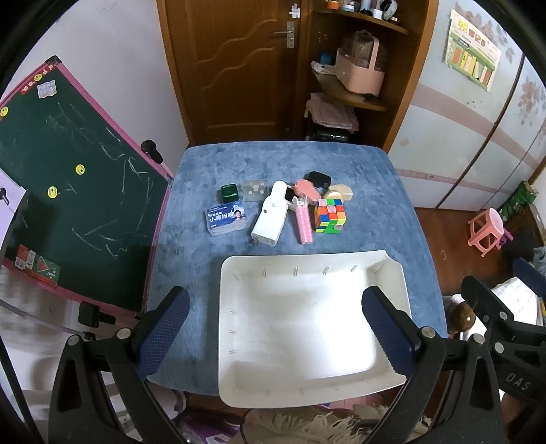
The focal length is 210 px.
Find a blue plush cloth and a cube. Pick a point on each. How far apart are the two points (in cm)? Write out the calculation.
Blue plush cloth: pixel (382, 219), depth: about 46.7 cm
Cube: pixel (330, 218), depth: about 40.6 cm
Gap across the image: about 15.2 cm
Depth gap = 46.7 - 40.6 = 6.1 cm
Distance = sqrt(gap across the image^2 + depth gap^2) = sqrt(15.2^2 + 6.1^2) = 16.4 cm
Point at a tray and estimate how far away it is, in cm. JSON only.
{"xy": [296, 340], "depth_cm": 33.8}
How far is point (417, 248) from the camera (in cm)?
42.7
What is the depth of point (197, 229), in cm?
45.0
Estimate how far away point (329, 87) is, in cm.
80.2
